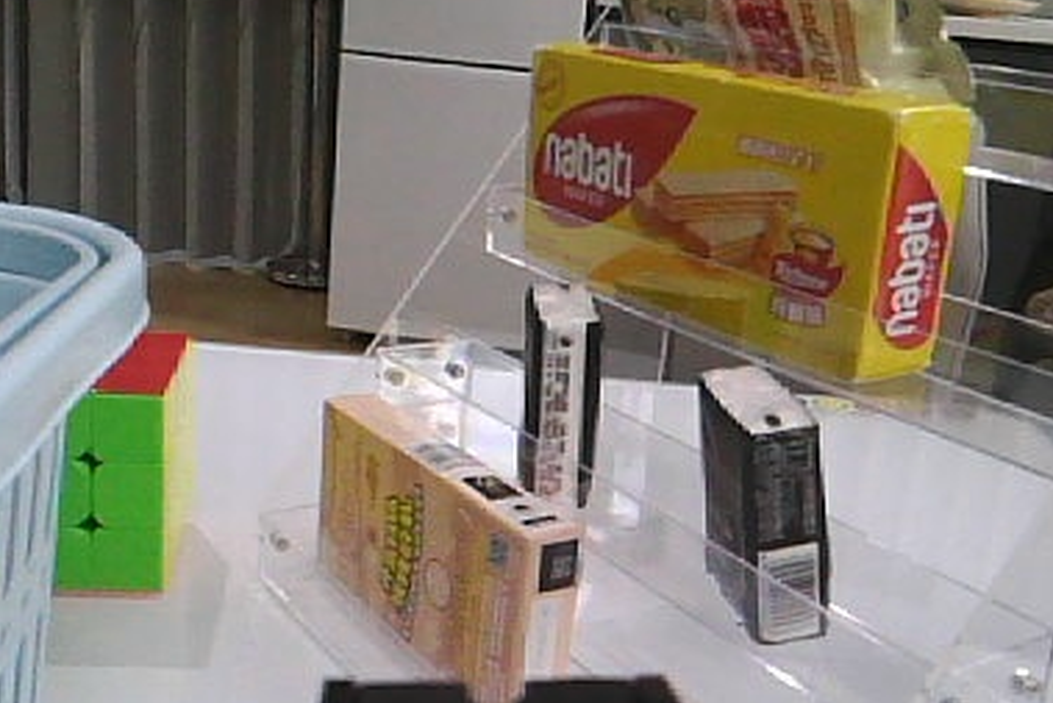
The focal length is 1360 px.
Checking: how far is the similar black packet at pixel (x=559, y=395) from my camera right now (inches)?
19.6 in
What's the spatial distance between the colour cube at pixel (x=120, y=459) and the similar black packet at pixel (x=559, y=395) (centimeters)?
18.4 cm
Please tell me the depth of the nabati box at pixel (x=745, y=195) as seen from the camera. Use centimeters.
47.8 cm
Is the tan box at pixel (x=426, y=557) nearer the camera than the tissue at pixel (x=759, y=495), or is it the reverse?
The tissue
